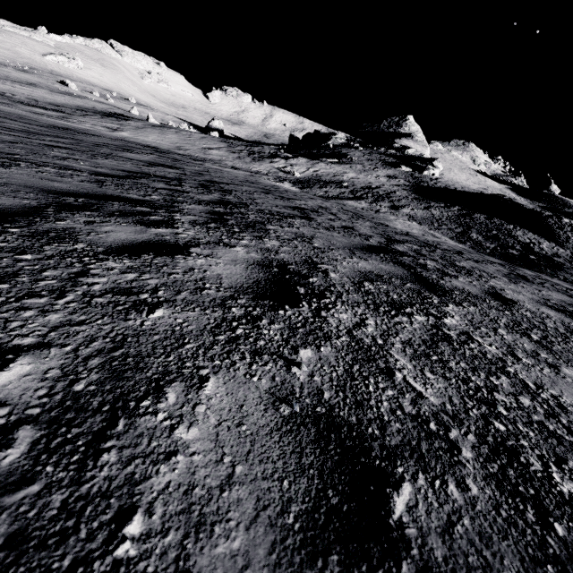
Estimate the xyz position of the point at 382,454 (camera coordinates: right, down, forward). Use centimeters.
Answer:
(31, 53, 91)

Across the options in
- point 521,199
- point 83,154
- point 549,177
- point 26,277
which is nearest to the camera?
point 26,277

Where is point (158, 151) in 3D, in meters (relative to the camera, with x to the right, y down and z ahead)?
(-7.36, -7.72, 16.42)

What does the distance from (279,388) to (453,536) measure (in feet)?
2.06

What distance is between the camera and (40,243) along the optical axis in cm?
180

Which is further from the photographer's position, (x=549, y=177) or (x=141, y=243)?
(x=549, y=177)

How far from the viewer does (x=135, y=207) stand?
3439 millimetres

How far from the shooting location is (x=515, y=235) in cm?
1984

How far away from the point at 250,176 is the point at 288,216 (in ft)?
41.9

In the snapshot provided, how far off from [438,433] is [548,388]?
1.11 meters

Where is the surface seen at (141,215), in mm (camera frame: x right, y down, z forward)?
(-1588, -777, 3127)

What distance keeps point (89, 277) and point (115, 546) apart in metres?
1.34

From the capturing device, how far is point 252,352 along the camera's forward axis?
1271mm

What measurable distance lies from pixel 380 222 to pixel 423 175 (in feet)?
121

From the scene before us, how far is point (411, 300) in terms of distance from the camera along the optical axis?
2.63m

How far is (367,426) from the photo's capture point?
3.31ft

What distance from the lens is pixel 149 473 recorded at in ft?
2.26

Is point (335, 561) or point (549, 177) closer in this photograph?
point (335, 561)

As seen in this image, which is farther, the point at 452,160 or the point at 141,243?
the point at 452,160

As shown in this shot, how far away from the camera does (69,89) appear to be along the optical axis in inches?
2194

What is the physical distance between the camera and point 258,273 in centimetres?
228

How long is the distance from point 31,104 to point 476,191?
51605 mm

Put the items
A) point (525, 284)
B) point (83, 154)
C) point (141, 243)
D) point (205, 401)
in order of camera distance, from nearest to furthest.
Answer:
1. point (205, 401)
2. point (141, 243)
3. point (525, 284)
4. point (83, 154)
